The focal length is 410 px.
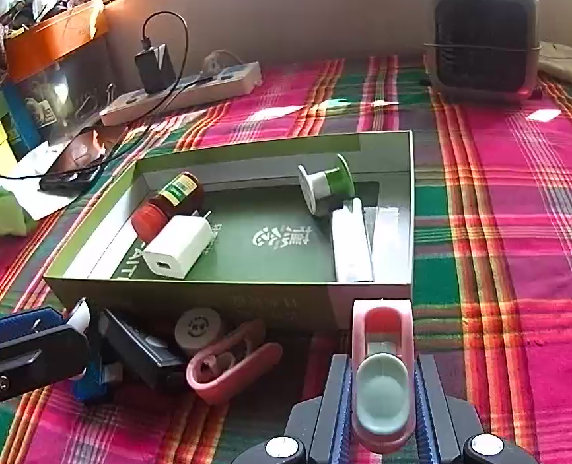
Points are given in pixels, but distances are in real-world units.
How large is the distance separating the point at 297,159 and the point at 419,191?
0.314 feet

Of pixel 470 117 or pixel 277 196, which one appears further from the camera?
pixel 470 117

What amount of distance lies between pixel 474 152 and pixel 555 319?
0.174 meters

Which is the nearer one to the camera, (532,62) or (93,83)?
(532,62)

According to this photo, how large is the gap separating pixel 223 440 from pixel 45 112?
0.720 meters

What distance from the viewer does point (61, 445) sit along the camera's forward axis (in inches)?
7.29

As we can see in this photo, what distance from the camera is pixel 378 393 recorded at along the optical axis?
100mm

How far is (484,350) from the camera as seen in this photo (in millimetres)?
170

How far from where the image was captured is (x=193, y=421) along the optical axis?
182mm

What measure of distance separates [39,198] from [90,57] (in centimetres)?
42.5

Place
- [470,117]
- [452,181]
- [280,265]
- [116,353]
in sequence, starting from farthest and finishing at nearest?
[470,117] → [452,181] → [280,265] → [116,353]

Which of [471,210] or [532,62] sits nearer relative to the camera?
[471,210]

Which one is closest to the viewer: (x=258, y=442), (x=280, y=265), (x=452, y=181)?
(x=258, y=442)

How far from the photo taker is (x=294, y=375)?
0.622ft

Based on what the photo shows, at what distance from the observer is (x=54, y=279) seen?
242mm

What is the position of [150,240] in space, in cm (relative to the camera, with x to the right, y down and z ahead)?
(-10.0, 0.5, 28.6)

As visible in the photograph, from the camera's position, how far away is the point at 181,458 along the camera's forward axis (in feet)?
0.549

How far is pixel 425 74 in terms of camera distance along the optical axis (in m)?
0.469

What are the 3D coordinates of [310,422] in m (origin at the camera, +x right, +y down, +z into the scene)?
(0.004, 0.043, 0.086)

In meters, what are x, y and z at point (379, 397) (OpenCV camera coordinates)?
(0.024, 0.044, 0.099)

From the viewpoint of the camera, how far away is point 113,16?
2.204 ft

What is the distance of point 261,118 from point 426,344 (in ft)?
1.093
